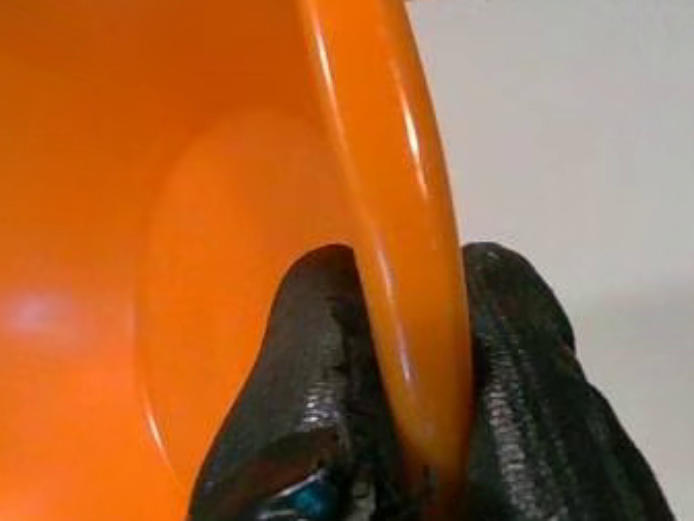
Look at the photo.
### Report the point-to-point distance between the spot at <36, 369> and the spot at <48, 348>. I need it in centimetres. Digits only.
0.6

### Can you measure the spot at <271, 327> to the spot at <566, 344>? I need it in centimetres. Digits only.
2.5

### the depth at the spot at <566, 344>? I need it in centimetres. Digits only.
7.1

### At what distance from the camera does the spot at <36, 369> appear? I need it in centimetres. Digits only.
19.1

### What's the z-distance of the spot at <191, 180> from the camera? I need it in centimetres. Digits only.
17.2

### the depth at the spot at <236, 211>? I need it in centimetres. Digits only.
16.1

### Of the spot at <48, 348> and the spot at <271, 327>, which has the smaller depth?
spot at <271, 327>

